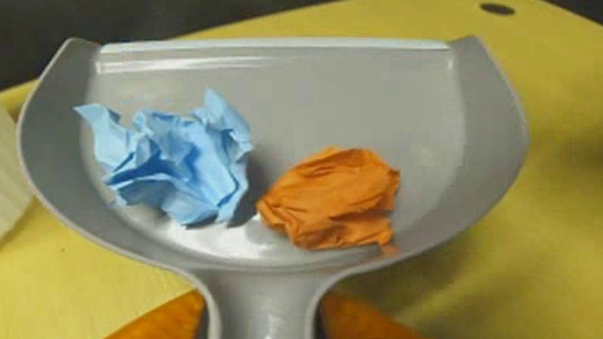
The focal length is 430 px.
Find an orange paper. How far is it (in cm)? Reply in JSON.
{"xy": [328, 202], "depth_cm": 15.4}
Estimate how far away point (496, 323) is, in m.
0.18
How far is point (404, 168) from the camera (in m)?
0.17
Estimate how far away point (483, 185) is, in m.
0.15
